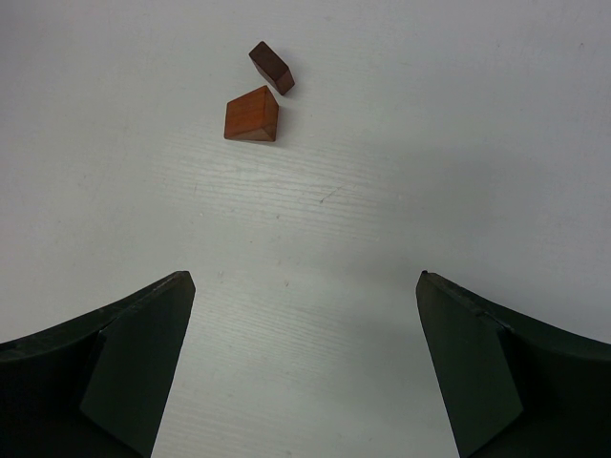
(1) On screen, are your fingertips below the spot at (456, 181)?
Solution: Yes.
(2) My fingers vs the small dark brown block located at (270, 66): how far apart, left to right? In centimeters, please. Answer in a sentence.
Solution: Laterally, the small dark brown block located at (270, 66) lies away from the gripper tips by 2.3 centimeters to the left.
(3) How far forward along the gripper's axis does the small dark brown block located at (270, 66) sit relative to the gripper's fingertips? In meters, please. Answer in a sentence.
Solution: The forward offset of the small dark brown block located at (270, 66) from the gripper's fingertips along the approach axis is 0.175 meters.
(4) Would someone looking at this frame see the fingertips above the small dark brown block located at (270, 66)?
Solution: No.
